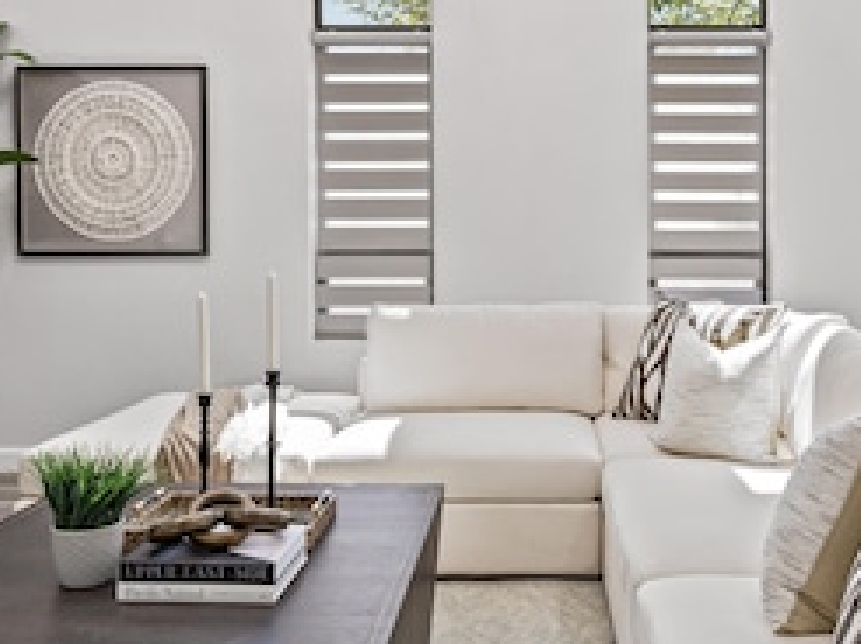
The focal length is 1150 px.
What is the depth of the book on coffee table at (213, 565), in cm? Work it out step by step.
Opposite edges: (118, 573), (307, 551)
Actual span: about 31.7 cm
Span in the image = sqrt((307 - 118)^2 + (573 - 551)^2) = 190 px
Distance from the camera = focal length * actual span / span in the image = 1150 * 31.7 / 190 = 191.9 cm
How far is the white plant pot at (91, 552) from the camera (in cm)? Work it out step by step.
Opposite edges: (50, 548), (123, 548)
Actual span: about 12.4 cm
Span in the image = 123 - 50 = 73 px
Distance from the camera = focal length * actual span / span in the image = 1150 * 12.4 / 73 = 195.3 cm
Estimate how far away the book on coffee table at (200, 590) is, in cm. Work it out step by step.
Opposite edges: (116, 596), (305, 571)
Actual span: about 31.6 cm
Span in the image = sqrt((305 - 116)^2 + (596 - 571)^2) = 191 px
Distance from the camera = focal length * actual span / span in the image = 1150 * 31.6 / 191 = 190.3 cm
